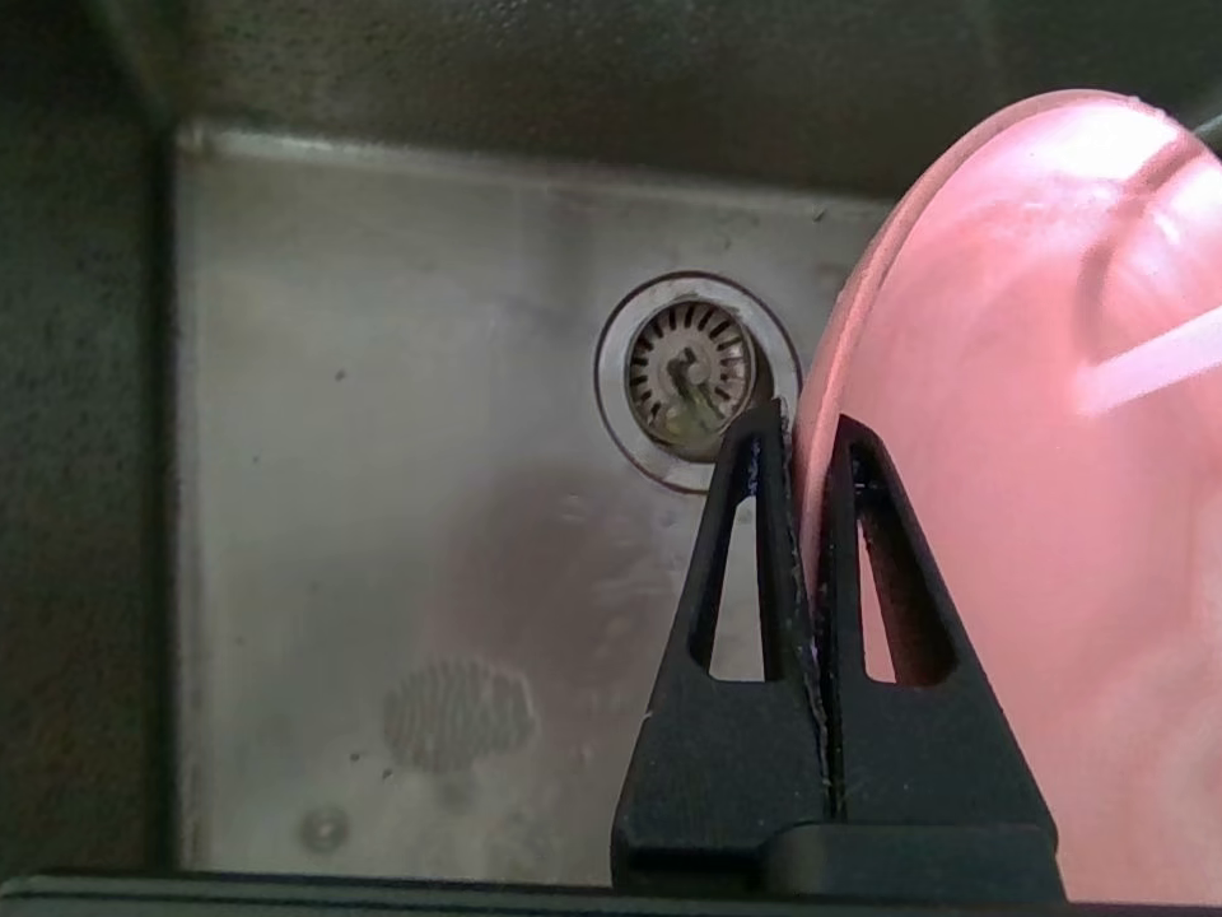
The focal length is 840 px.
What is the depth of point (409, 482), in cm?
35.0
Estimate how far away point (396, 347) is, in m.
0.346
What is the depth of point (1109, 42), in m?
0.313
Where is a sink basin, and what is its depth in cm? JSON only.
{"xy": [299, 504], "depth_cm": 33.4}
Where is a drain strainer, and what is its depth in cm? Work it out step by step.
Position in the image: (695, 354)
Edges: (615, 439), (762, 306)
Size in the image = sqrt((762 - 615)^2 + (439 - 306)^2) = 198 px
True size ≈ 10.1 cm
Depth = focal length * true size / size in the image = 840 * 10.1 / 198 = 42.8 cm
